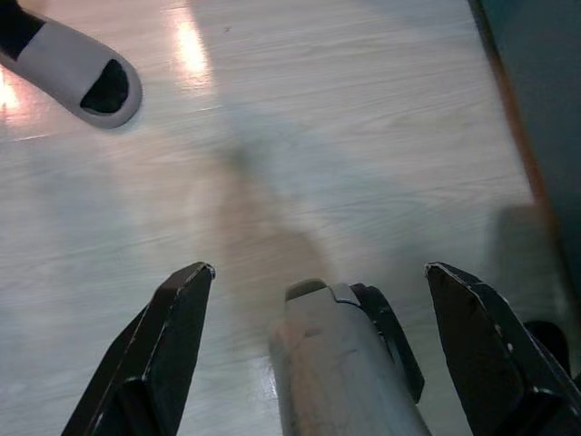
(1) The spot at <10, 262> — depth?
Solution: 51.2 centimeters
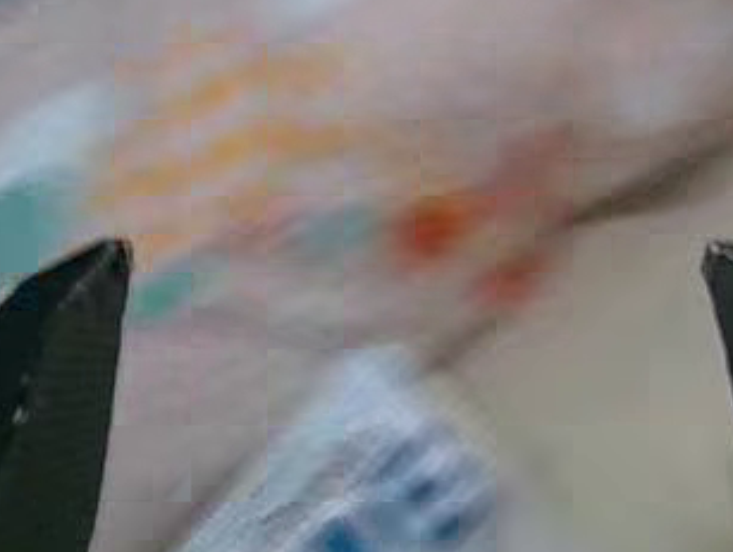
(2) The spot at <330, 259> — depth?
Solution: 32.3 centimeters
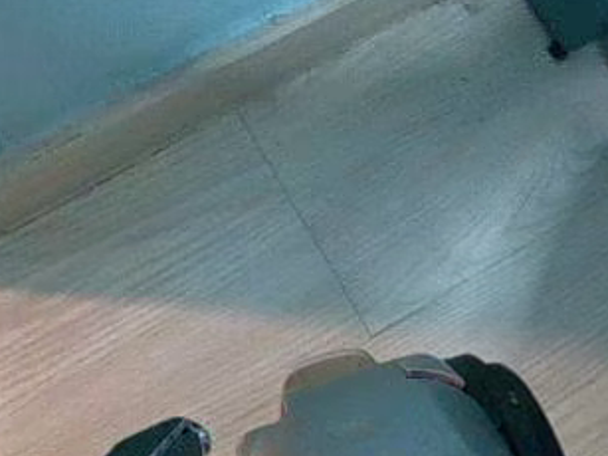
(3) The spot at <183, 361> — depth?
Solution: 54.9 centimeters
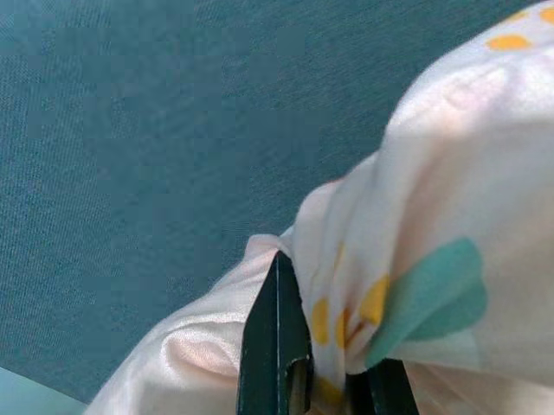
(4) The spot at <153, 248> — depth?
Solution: 21.4 centimeters
